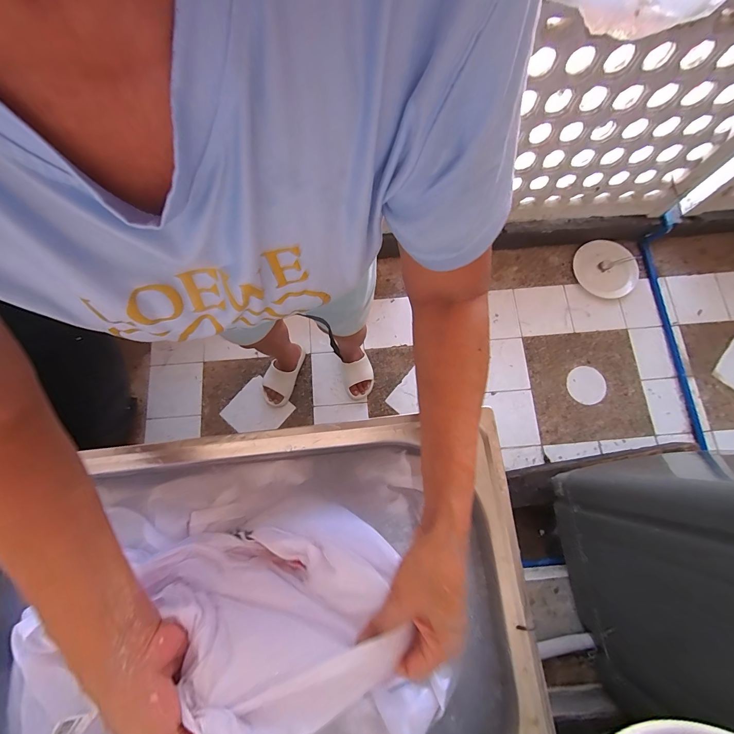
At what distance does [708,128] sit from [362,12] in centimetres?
137.3

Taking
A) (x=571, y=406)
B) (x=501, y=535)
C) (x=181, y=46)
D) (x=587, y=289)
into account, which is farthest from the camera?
(x=587, y=289)

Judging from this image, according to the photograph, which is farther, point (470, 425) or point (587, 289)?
point (587, 289)

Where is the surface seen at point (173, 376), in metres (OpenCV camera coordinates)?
(-0.721, 0.034, 1.252)

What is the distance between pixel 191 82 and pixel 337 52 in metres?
0.057

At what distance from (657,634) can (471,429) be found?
2.549 feet

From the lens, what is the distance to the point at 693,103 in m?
0.863

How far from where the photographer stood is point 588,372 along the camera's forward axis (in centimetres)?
122.0

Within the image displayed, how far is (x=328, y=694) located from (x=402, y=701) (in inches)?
5.36

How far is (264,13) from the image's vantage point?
118 mm

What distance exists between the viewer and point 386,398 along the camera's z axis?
1220mm

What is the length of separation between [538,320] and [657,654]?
3.143ft

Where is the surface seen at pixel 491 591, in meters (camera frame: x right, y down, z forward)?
(0.134, 0.242, 0.362)

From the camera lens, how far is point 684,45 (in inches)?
29.13

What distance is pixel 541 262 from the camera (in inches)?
51.84

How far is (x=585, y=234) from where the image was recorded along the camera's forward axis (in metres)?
1.293

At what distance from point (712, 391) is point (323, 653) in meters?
1.590

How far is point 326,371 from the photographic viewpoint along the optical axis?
4.080 ft

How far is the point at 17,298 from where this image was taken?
0.619ft

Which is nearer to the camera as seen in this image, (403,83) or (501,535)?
(403,83)

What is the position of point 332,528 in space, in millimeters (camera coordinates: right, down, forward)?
(-37, 173, 360)

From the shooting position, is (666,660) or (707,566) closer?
(707,566)

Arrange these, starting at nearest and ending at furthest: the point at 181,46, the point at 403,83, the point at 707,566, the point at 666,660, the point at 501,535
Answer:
the point at 181,46 → the point at 403,83 → the point at 501,535 → the point at 707,566 → the point at 666,660
